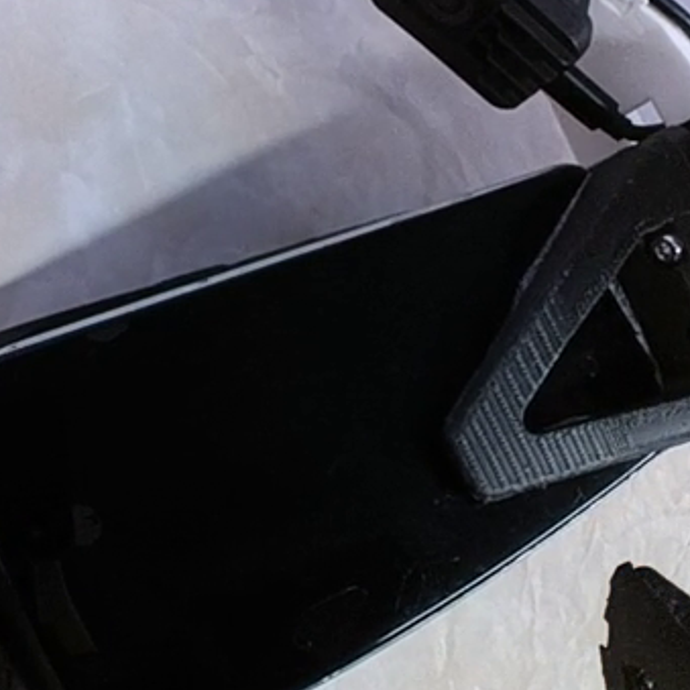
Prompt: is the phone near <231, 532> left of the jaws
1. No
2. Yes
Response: 2.

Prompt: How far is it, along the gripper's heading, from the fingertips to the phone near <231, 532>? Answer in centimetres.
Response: 1.4 cm.

